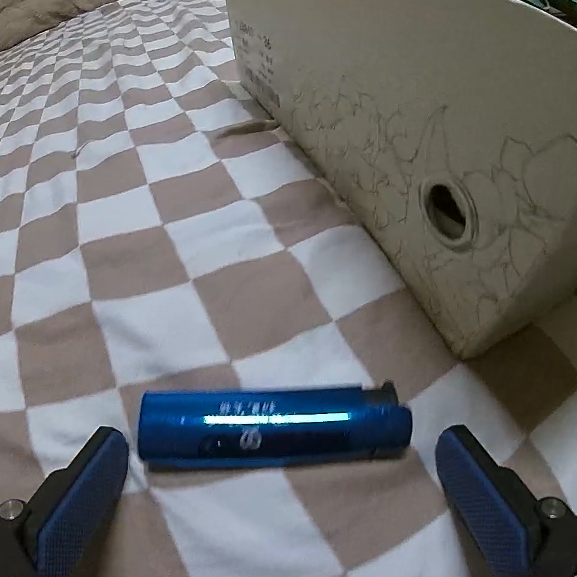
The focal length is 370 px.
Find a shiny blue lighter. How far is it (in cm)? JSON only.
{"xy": [192, 429], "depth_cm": 9.7}
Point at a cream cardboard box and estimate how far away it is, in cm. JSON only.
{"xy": [504, 156], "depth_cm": 6.7}
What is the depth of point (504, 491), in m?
0.068
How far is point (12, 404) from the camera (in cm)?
10.7
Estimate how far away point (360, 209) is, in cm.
15.4
